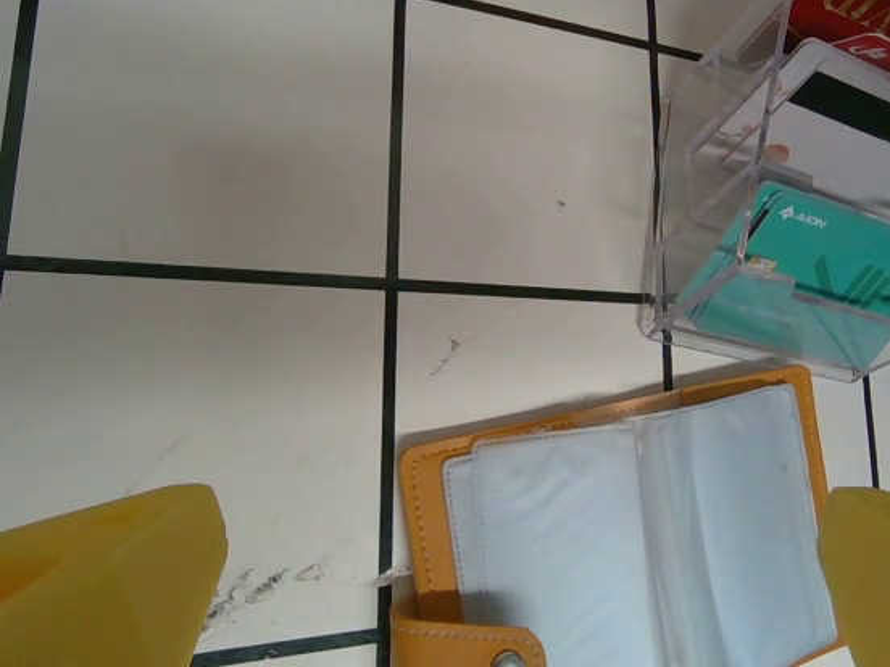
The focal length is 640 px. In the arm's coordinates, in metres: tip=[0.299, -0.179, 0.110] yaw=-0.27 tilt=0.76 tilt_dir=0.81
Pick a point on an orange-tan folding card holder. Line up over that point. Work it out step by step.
Orange-tan folding card holder: at (639, 530)
Where the gripper would land: (376, 463)
Offset right in the image ~ 0.083 m
Offset up in the image ~ -0.023 m
Image right, in the arm's axes = (cos(yaw), sin(yaw)) = (cos(-0.27), sin(-0.27)) = (0.964, -0.267)
Image up, in the arm's axes = (-sin(yaw), cos(yaw)) = (0.267, 0.964)
Move = offset right * image right + offset up * image up = 0.083 * (0.964, -0.267) + (-0.023) * (0.267, 0.964) = (0.074, -0.044) m
Target = tip + move = (0.299, -0.179) + (0.074, -0.044) = (0.373, -0.223) m
Length of the move = sqrt(0.074**2 + (-0.044)**2) = 0.086 m
Lined up to begin with (within 0.02 m)? 0.086 >= 0.02, so no
